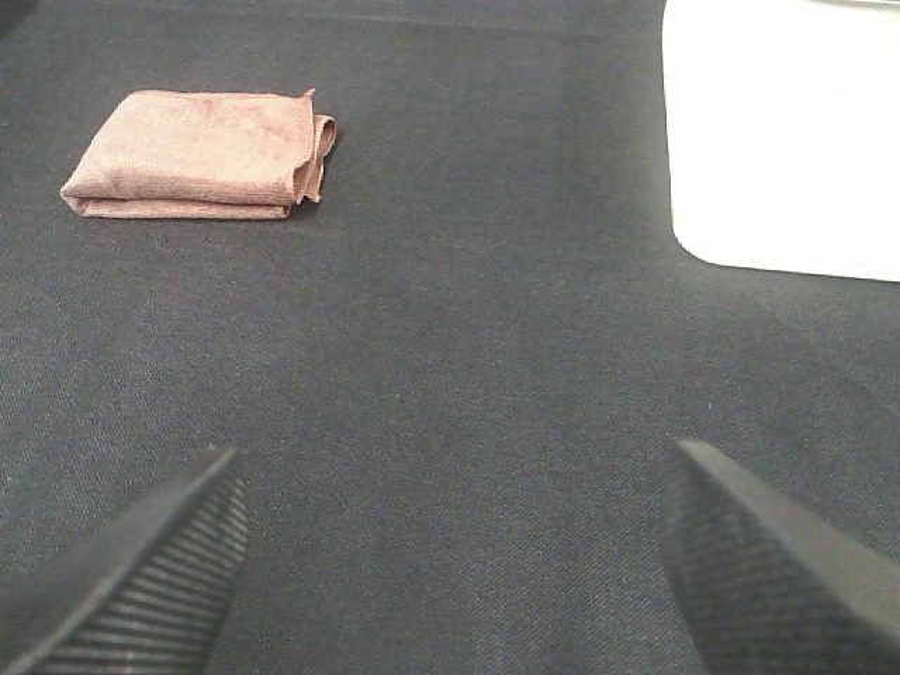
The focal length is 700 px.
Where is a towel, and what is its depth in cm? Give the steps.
Pixel: (203, 153)
Edge pixels: (83, 155), (328, 155)
Size in pixels = 328 − 83 = 245 px
True size ≈ 17.4 cm
Distance = focal length × true size / size in pixels = 700 × 17.4 / 245 = 49.7 cm
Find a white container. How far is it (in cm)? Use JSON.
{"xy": [779, 134], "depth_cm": 55.3}
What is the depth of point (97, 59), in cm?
64.4
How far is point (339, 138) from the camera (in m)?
0.571
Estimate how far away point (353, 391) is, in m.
0.421
